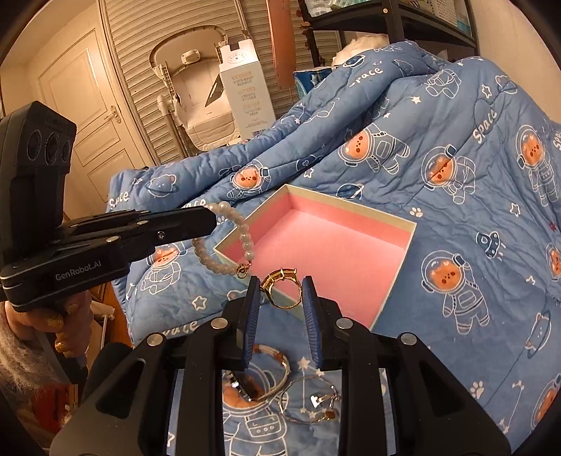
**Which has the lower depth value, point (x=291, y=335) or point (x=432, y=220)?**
point (x=291, y=335)

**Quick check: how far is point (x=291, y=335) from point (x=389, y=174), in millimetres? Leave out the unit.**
270

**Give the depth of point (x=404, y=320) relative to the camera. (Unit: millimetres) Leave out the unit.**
185

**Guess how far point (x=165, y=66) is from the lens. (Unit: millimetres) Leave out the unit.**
862

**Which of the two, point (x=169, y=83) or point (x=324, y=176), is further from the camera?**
point (x=169, y=83)

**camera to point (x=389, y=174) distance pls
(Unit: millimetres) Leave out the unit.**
301

